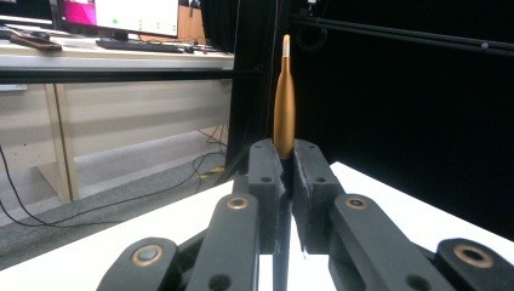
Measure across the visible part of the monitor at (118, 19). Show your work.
Real size ≈ 60.1 cm
Edge pixels: (61, 19), (177, 19)
Size in pixels = 177 - 61 = 116 px
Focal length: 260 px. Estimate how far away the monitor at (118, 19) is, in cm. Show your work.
Depth = focal length · real size / size in pixels = 260 · 60.1 / 116 = 134.7 cm
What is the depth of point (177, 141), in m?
2.04
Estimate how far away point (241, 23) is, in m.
1.24
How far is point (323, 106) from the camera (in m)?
1.44
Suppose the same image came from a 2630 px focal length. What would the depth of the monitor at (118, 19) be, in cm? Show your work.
Depth = focal length · real size / size in pixels = 2630 · 60.1 / 116 = 1362.6 cm
